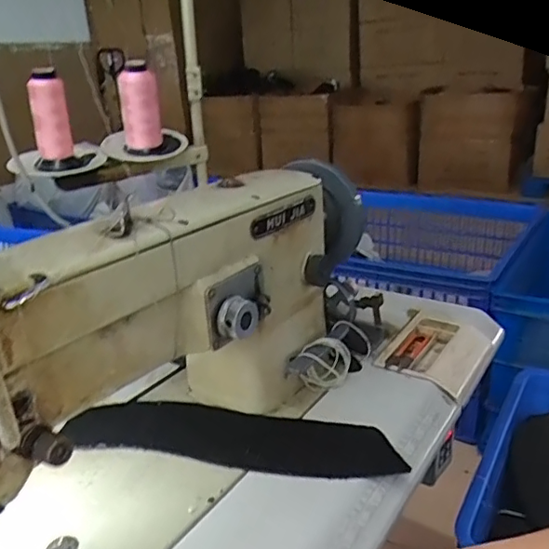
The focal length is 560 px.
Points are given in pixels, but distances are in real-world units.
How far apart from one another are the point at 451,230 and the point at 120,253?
1895 mm

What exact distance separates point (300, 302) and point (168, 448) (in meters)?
0.198

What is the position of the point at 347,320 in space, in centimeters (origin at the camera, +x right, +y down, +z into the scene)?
(8.7, 5.5, 66.5)

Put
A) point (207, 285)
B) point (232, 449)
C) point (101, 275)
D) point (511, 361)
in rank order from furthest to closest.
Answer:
point (511, 361) → point (232, 449) → point (207, 285) → point (101, 275)

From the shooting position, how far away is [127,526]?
0.451m

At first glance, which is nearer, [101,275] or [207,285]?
[101,275]

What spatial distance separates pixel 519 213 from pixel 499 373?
852 mm

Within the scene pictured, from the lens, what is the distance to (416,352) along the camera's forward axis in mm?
715

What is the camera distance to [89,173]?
0.758 metres

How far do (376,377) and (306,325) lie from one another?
0.103 meters

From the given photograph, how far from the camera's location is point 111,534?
441 millimetres

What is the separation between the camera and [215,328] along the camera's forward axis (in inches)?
18.79

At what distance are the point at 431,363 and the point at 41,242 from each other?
47.1 centimetres

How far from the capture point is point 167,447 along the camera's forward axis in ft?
1.769

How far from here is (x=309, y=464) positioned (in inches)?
19.70

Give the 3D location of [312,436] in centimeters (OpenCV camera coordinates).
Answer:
(3.6, 15.6, 53.8)

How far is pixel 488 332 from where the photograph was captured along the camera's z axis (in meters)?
0.775

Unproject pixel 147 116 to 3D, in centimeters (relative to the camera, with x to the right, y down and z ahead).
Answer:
(-17.6, -21.8, 77.5)

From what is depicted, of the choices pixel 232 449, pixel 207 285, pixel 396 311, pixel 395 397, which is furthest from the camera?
pixel 396 311

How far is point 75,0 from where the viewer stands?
7.925 ft

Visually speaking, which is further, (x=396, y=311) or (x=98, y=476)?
(x=396, y=311)

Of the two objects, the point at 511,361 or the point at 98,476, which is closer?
the point at 98,476

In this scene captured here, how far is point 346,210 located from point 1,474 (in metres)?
0.443
